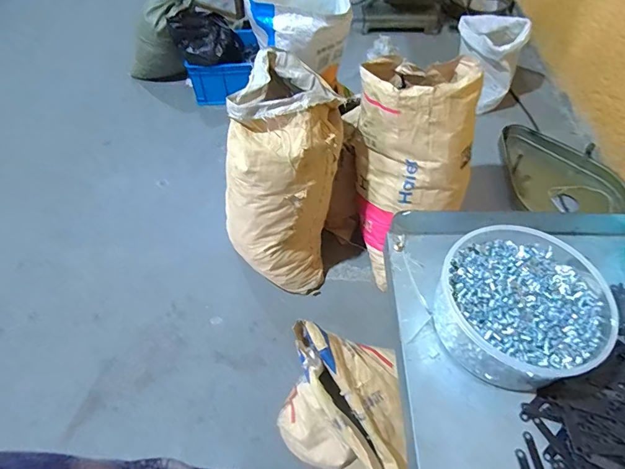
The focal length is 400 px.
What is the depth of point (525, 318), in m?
0.359
